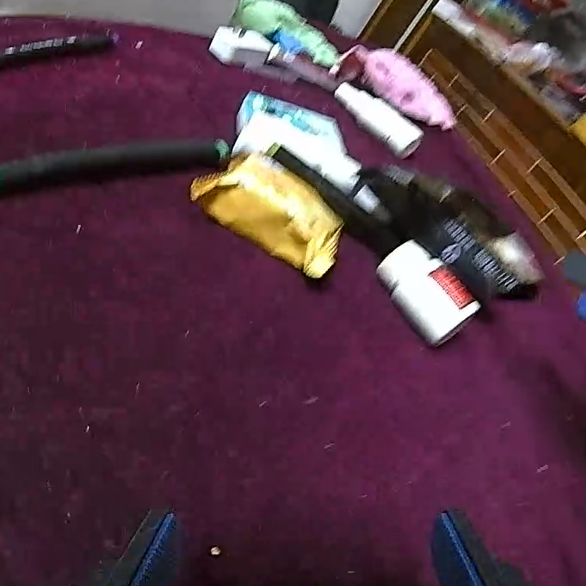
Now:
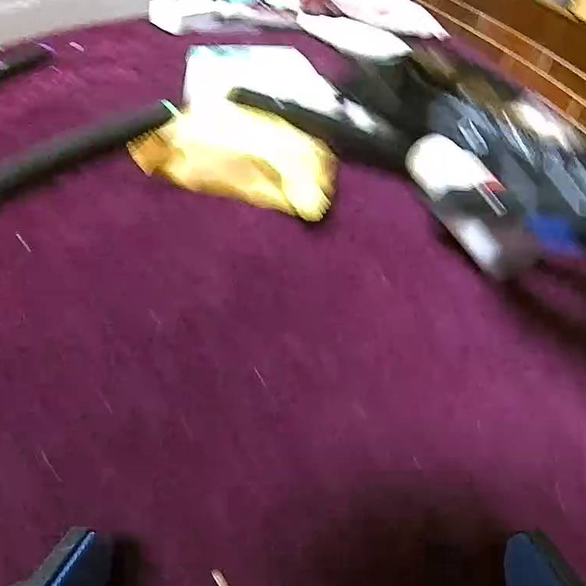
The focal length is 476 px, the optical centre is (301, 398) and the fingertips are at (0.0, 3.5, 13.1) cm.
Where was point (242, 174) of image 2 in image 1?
[271, 227]
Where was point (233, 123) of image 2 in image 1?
[275, 183]
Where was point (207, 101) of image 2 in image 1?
[252, 150]
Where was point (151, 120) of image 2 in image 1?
[203, 152]
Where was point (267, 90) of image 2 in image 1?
[301, 155]
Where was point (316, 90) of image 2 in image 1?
[340, 164]
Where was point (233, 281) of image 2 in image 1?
[248, 316]
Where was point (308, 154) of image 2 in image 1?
[325, 225]
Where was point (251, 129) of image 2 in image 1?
[288, 193]
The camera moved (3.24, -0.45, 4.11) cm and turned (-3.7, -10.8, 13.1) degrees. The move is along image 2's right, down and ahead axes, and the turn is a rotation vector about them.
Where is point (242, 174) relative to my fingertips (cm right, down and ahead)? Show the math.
Match in image 1: (271, 227)
Lens distortion: large, but it has little effect on this depth
Corrected for the turn = (271, 227) rotated by (3.7, 10.8, -13.1) degrees = (318, 193)
Parallax in x = 318 − 242 = 76 px
Pixels from centre = 318 − 301 = 17 px
Depth = (focal length × move right − pixels from centre × move ahead) / parallax = (476 × 3.24 − 17 × 4.11) / 76 = (1542.24 − 69.87) / 76 = 1472.37 / 76 = 19.4 cm
Right of the camera ≈ -2.6 cm
Down from the camera ≈ -10.0 cm
Offset = (right, down, depth) − fingertips = (-2.6, -10.0, 19.4) − (0.0, 3.5, 13.1) = (-2.6, -13.5, 6.3) cm
Is that point where the fingertips would close? no
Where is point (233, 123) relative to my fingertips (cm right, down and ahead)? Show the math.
Match in image 1: (275, 183)
Lens distortion: large, but it has little effect on this depth
Corrected for the turn = (275, 183) rotated by (3.7, 10.8, -13.1) degrees = (312, 147)
Parallax in x = 312 − 233 = 79 px
Pixels from centre = 312 − 301 = 11 px
Depth = (focal length × move right − pixels from centre × move ahead) / parallax = (476 × 3.24 − 11 × 4.11) / 79 = (1542.24 − 45.21) / 79 = 1497.03 / 79 = 18.9 cm
Right of the camera ≈ -3.1 cm
Down from the camera ≈ -12.5 cm
Offset = (right, down, depth) − fingertips = (-3.1, -12.5, 18.9) − (0.0, 3.5, 13.1) = (-3.1, -16.0, 5.8) cm
Is that point where the fingertips would close? no
